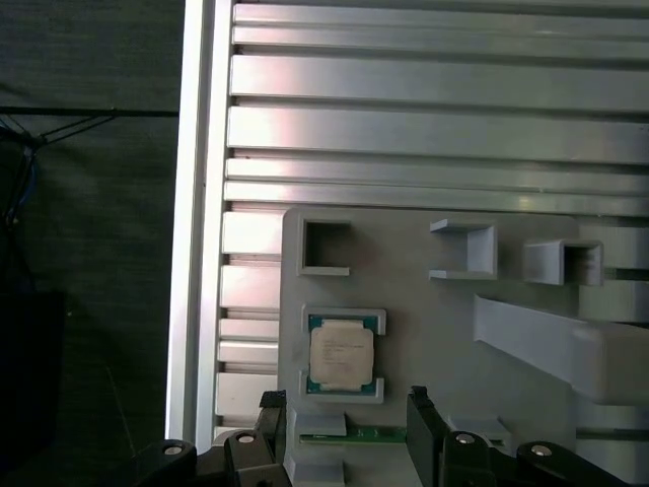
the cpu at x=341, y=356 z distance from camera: 27.6 cm.
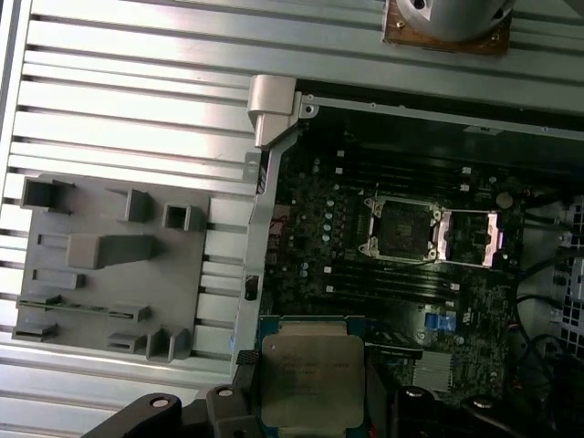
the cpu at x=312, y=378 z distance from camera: 14.7 cm.
